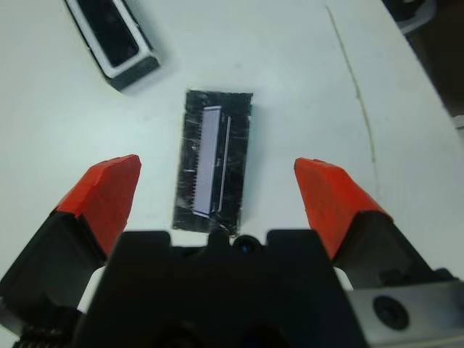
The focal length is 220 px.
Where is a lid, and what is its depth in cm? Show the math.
Pixel: (214, 163)
Opposite edges: (205, 232), (219, 91)
Apparent size = √((219 − 205)² + (232 − 91)²) = 142 px
Actual size ≈ 11.4 cm
Depth = focal length × actual size / apparent size = 220 × 11.4 / 142 = 17.7 cm
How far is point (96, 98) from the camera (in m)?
0.210
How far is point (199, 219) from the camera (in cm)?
17.5
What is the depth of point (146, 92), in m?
0.204
